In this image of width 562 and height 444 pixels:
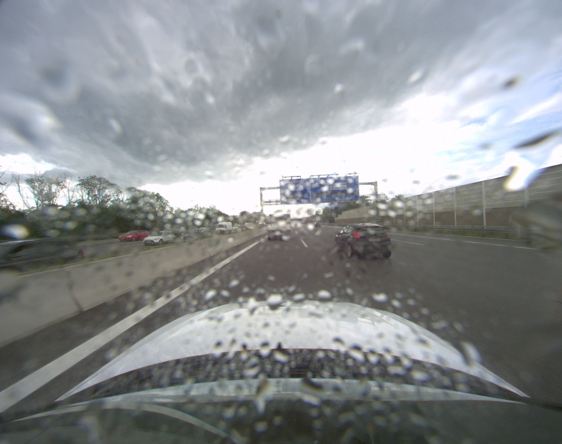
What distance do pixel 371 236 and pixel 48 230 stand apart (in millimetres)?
73915

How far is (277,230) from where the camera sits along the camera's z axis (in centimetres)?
1563

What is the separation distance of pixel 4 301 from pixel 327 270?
20.9ft

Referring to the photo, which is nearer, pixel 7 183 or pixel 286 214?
pixel 286 214

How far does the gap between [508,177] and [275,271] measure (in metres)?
26.8

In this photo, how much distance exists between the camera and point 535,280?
520cm

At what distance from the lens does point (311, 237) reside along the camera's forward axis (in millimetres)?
21818

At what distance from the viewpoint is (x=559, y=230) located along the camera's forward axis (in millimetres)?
14674

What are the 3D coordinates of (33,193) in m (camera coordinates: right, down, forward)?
(-69.64, -7.49, 58.18)

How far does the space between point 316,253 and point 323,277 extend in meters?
4.39

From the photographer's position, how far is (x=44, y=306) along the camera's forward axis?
10.7 feet

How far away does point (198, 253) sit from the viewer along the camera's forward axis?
8.83 metres

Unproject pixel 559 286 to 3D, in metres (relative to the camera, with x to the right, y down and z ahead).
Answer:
(6.13, 1.45, 4.69)

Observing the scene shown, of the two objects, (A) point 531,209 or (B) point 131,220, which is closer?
(A) point 531,209

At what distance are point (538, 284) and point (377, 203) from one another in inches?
1749

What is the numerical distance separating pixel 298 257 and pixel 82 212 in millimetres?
74795

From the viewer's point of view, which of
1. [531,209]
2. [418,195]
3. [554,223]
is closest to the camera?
[554,223]

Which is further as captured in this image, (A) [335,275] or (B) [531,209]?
(B) [531,209]

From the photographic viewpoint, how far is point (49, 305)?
10.9ft

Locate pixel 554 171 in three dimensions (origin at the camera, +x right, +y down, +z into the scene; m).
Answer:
(21.79, -3.94, 16.96)

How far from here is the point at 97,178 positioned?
73.1m

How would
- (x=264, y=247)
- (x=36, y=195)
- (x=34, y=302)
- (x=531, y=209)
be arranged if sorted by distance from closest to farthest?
(x=34, y=302) → (x=264, y=247) → (x=531, y=209) → (x=36, y=195)

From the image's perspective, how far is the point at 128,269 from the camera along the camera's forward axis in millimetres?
5032
